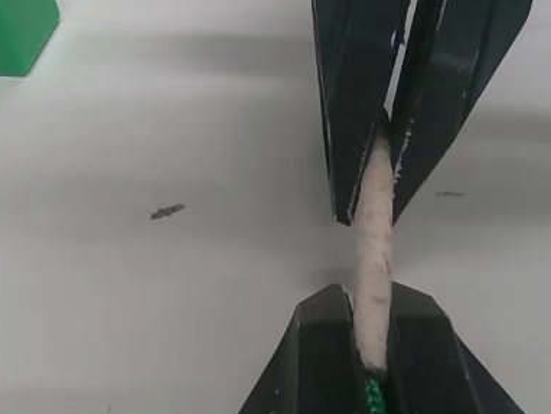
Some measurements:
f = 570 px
Question: Is pixel 149,374 at a shallower depth than pixel 186,94?
(A) No
(B) Yes
Answer: B

Question: Tell me how far into the scene pixel 394,375 sits, measured from the camera.
(A) 7 cm
(B) 12 cm
(C) 40 cm
(D) 22 cm
Answer: A

Question: Camera-to-pixel 293,254 range?
(A) 11 cm
(B) 7 cm
(C) 5 cm
(D) 3 cm
Answer: A

Question: How much is the distance from pixel 394,375 to pixel 186,94?
(A) 23 cm
(B) 11 cm
Answer: B

